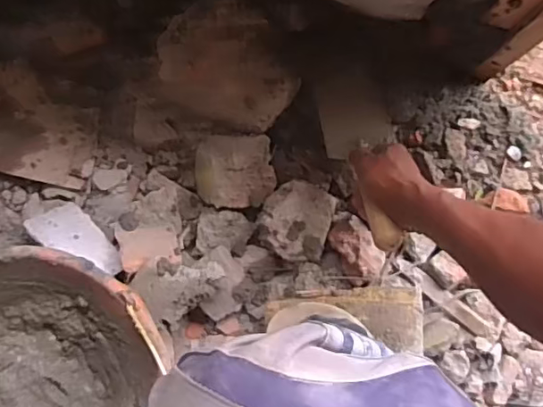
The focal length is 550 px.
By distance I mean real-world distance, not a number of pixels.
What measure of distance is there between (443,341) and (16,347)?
0.549 metres

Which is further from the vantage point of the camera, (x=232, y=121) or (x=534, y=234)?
(x=232, y=121)

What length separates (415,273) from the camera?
2.441 ft

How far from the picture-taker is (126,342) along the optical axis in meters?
0.674

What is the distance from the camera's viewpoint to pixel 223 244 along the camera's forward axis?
763 mm

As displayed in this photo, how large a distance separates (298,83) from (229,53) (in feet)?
0.333

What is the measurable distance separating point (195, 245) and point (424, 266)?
313mm

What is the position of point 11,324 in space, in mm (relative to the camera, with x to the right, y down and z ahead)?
(-327, 152, 697)

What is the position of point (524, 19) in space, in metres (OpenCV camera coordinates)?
(0.296, -0.215, 0.648)

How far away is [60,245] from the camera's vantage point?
2.397 feet

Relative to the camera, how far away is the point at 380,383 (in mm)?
321

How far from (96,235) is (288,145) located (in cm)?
29.1

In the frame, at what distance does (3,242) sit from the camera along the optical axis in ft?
2.544

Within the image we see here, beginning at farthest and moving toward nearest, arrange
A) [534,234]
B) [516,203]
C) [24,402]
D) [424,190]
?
[516,203] → [24,402] → [424,190] → [534,234]

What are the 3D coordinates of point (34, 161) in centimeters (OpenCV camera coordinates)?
(-32.4, -5.8, 75.7)

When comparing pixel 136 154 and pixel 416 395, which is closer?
pixel 416 395

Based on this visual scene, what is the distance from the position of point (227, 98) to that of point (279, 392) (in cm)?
52.2

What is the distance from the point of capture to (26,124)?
2.488 ft

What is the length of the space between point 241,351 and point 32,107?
0.594 m

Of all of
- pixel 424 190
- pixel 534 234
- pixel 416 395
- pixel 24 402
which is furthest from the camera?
pixel 24 402

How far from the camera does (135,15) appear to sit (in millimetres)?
769

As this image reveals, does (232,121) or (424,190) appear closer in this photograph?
(424,190)

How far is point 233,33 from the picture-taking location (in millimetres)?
734
